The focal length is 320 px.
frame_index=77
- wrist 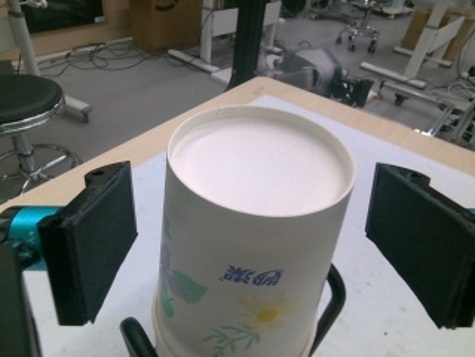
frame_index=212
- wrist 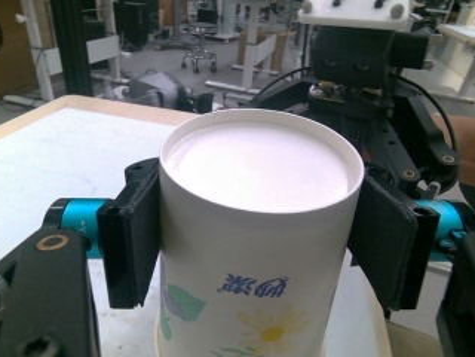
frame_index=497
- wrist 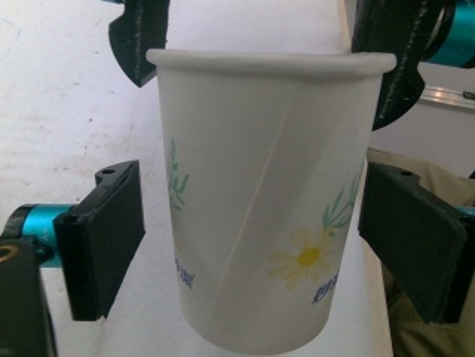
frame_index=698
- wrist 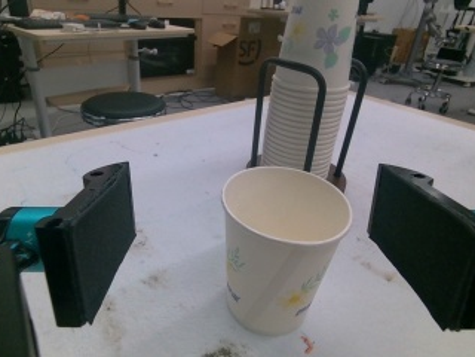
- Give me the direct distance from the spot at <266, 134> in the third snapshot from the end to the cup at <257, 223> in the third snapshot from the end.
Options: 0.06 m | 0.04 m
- 0.04 m
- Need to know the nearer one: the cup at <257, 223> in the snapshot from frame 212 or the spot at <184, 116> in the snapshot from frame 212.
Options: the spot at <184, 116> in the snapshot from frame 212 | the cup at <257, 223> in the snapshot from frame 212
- the cup at <257, 223> in the snapshot from frame 212
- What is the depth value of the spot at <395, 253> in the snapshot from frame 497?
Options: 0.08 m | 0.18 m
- 0.08 m
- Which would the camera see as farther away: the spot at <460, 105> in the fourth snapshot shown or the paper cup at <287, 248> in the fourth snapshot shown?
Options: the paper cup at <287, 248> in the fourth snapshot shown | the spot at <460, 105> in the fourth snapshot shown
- the spot at <460, 105> in the fourth snapshot shown
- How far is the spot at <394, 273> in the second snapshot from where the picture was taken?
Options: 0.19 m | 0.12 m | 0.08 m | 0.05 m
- 0.08 m
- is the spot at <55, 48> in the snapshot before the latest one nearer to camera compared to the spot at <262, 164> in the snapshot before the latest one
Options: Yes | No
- No
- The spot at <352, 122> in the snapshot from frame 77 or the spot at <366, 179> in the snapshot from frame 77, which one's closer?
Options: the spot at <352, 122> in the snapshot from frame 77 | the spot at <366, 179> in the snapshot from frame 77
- the spot at <366, 179> in the snapshot from frame 77
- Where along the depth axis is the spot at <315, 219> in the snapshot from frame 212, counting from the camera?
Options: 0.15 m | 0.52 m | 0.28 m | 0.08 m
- 0.08 m
